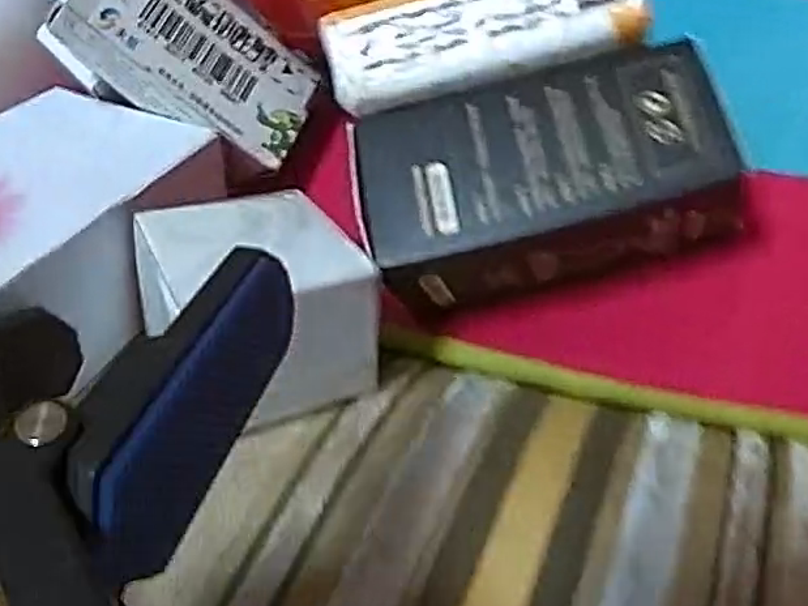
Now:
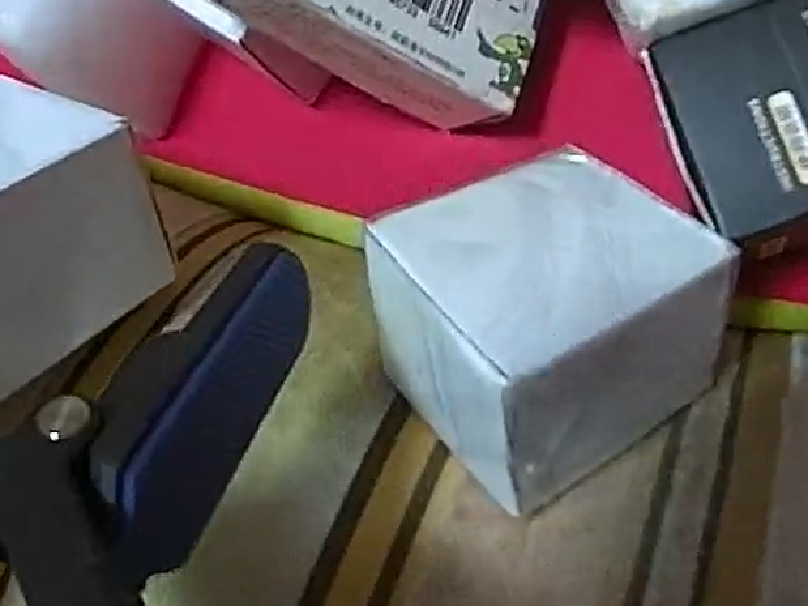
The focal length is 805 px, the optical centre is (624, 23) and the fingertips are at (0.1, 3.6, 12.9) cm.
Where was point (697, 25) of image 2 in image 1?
[392, 109]
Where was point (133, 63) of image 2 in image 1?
[19, 96]
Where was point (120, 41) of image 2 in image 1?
[10, 75]
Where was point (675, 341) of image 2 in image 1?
[329, 334]
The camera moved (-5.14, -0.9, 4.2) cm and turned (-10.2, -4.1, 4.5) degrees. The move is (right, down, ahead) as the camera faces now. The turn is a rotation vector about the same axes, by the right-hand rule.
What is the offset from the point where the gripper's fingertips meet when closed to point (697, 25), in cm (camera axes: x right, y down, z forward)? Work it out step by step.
Match in image 1: (392, 109)
Lens distortion: small
With the camera's turn undone = (392, 109) rotated by (10.2, 4.1, -4.5) degrees = (456, -20)
Disparity in x = 456 - 697 = -241 px
Pixels from centre = 456 - 624 = -168 px
Depth = (focal length × move right - pixels from centre × move ahead) / disparity = (805 × (-5.14) - (-168) × 4.2) / (-241) = (-4137.7 - (-705.6)) / (-241) = -3432.1 / (-241) = 14.2 cm
Right of the camera = (x - centre x) × depth / focal length = (697 - 624) × 14.2 / 805 = 1.3 cm
Down from the camera = (y - centre y) × depth / focal length = (25 - 23) × 14.2 / 805 = 0.0 cm
Offset = (right, down, depth) - fingertips = (1.3, 0.0, 14.2) - (0.1, 3.6, 12.9) = (1.2, -3.6, 1.3) cm
Between the fingers? no
